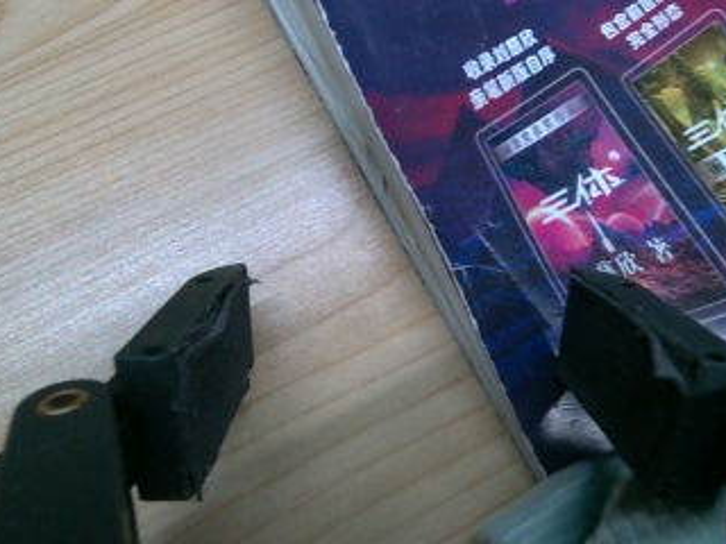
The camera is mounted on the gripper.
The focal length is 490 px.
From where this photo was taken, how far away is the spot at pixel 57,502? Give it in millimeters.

~48 millimeters

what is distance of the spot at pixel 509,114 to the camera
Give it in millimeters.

~122 millimeters

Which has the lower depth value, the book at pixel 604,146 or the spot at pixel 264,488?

the spot at pixel 264,488

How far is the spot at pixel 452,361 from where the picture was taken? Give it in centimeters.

~11.0 centimeters

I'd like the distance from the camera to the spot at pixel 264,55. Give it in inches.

~5.0 inches

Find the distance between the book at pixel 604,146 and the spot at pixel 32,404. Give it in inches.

~5.0 inches

